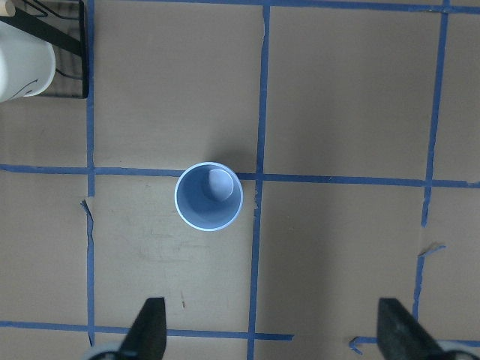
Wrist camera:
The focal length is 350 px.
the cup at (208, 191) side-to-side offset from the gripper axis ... Left: 63 mm.
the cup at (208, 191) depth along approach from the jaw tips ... 341 mm.
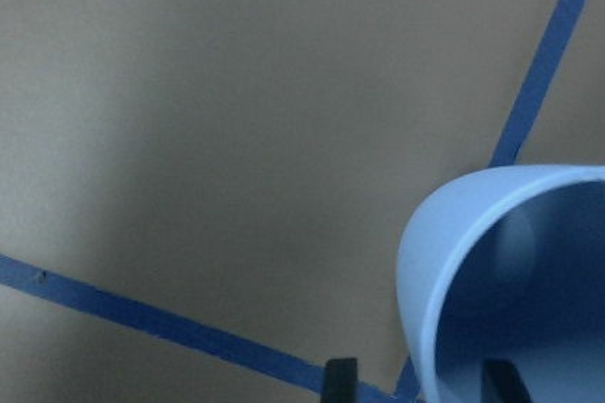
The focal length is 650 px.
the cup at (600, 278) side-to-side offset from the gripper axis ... Right: 62 mm.
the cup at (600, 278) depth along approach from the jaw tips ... 54 mm.
